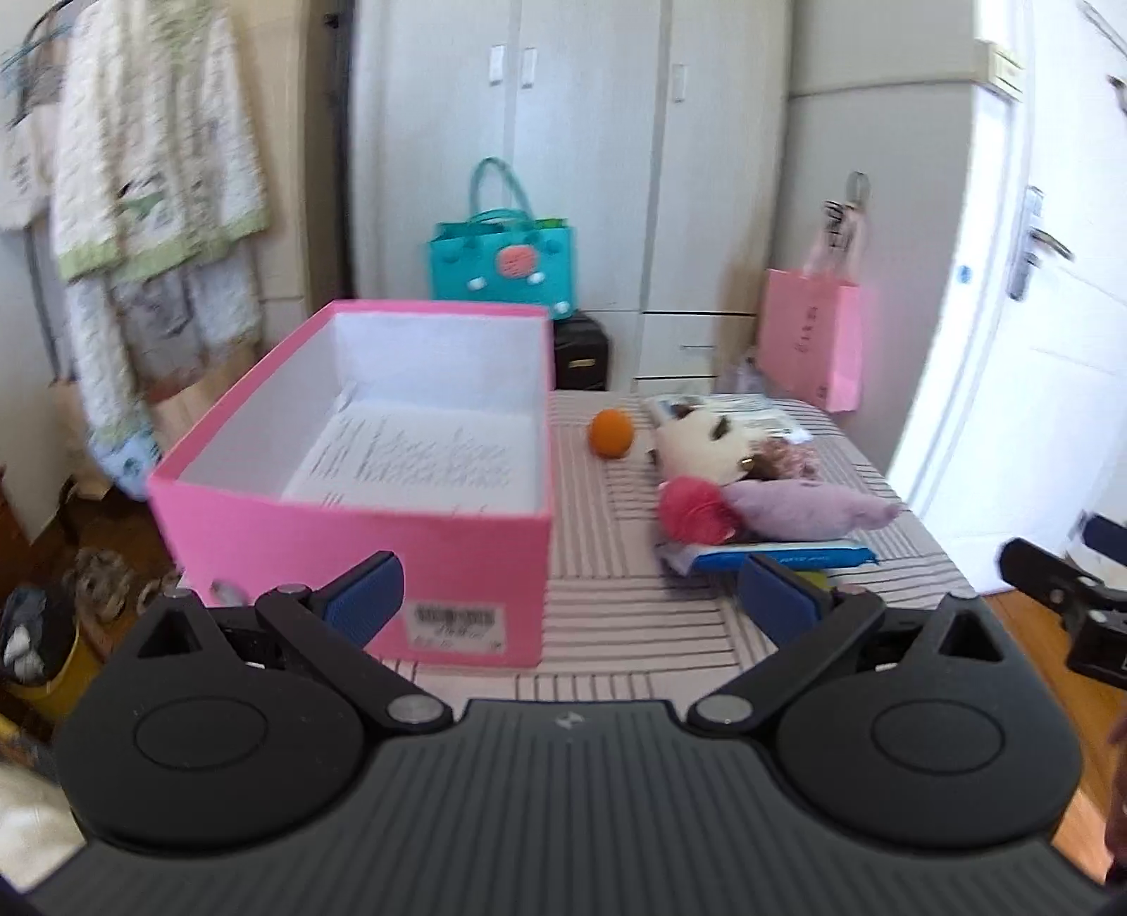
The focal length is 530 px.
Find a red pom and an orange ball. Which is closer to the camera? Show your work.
Red pom: pixel (694, 508), depth ≈ 30.9 cm
Orange ball: pixel (610, 435), depth ≈ 44.2 cm
Depths: 30.9 < 44.2
Closer: red pom
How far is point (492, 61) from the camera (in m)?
0.937
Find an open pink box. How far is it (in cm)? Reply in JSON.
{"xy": [394, 535], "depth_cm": 20.6}
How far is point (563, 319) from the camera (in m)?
1.142
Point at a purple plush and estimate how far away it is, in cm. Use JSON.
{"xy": [811, 508], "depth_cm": 28.3}
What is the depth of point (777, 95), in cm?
107.0
